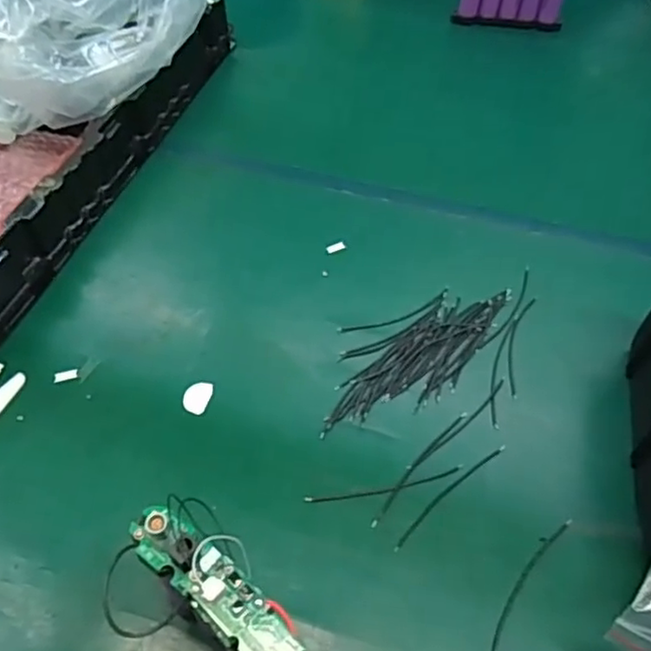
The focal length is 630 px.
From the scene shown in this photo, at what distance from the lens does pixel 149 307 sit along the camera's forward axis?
0.47 metres

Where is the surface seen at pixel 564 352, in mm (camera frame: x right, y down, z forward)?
(168, 19, 459)

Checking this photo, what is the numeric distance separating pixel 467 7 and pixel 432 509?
621mm

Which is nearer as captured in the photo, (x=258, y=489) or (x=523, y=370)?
(x=258, y=489)

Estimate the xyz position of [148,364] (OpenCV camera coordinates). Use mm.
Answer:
(-123, 27, 433)

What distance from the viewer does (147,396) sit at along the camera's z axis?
41.7 cm

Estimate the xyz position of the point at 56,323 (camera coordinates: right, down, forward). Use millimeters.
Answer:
(-197, -1, 453)

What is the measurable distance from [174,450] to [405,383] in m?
0.16

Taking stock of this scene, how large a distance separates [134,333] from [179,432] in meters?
0.09

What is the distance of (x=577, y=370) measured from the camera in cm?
45.0

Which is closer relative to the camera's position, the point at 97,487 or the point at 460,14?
the point at 97,487

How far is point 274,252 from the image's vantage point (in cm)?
51.0

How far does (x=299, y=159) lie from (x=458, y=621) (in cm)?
44.0

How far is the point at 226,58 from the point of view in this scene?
712mm

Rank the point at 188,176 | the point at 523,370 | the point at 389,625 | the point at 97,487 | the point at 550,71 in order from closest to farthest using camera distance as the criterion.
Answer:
1. the point at 389,625
2. the point at 97,487
3. the point at 523,370
4. the point at 188,176
5. the point at 550,71

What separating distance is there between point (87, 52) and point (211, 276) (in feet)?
0.73

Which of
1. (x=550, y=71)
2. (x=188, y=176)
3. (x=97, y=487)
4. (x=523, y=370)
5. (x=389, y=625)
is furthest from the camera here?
(x=550, y=71)

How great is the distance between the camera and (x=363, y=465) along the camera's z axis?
0.39 meters

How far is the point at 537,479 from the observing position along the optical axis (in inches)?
15.52

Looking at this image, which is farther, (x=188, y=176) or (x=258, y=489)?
(x=188, y=176)

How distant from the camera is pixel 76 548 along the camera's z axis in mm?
349

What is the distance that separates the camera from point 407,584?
1.140 feet

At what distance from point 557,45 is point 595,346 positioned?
462 millimetres
